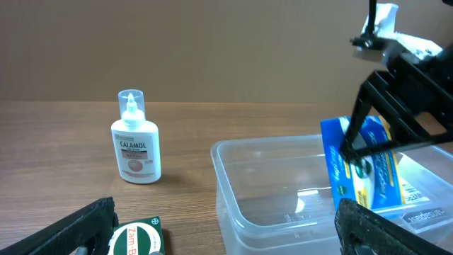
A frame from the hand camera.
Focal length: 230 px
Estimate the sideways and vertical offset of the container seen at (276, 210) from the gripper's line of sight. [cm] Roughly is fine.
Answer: 7 cm to the right and 17 cm down should do it.
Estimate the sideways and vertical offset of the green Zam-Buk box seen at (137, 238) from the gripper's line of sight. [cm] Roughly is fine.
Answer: 9 cm to the left and 14 cm down should do it.
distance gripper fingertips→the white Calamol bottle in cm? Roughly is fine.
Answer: roughly 23 cm
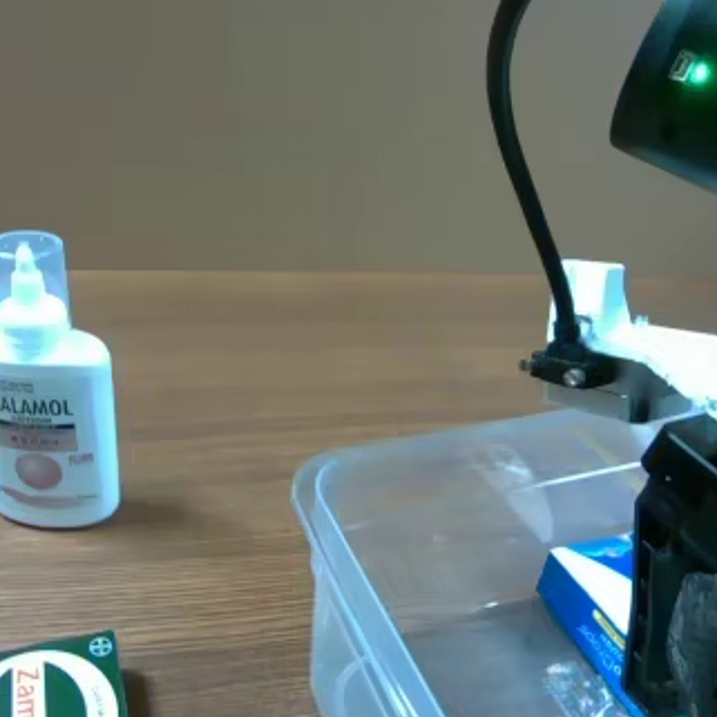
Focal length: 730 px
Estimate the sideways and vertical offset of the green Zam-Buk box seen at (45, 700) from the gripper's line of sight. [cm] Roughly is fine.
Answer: 9 cm to the left and 14 cm down should do it.
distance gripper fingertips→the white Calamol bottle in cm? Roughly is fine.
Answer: roughly 23 cm
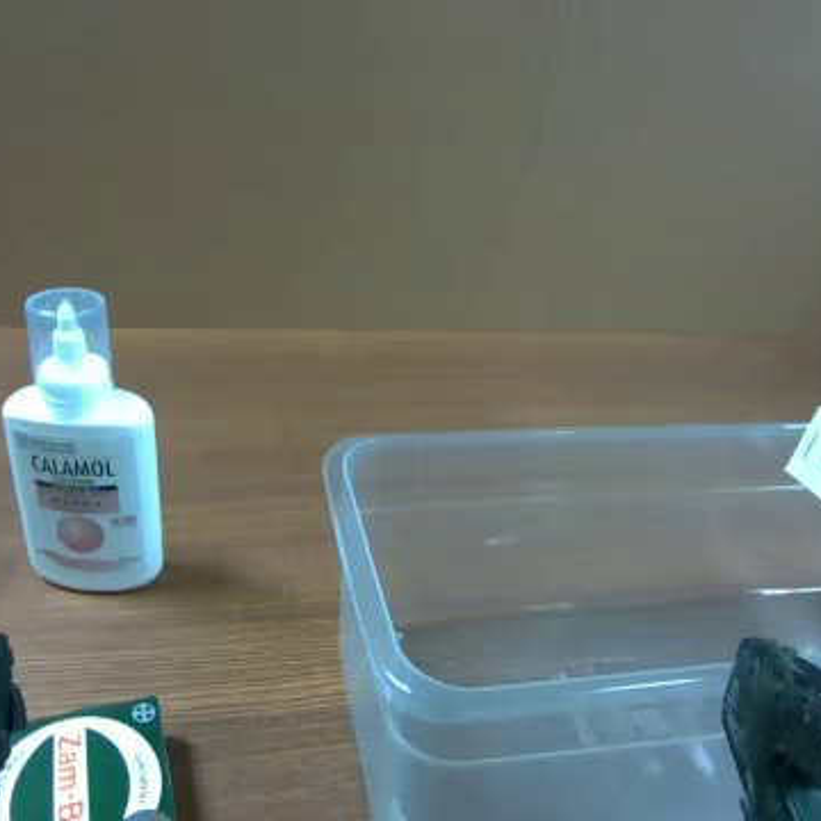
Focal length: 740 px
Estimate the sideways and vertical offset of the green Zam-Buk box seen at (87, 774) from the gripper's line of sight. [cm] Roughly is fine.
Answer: 9 cm to the left and 14 cm down should do it.
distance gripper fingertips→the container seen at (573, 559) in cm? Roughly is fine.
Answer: roughly 27 cm
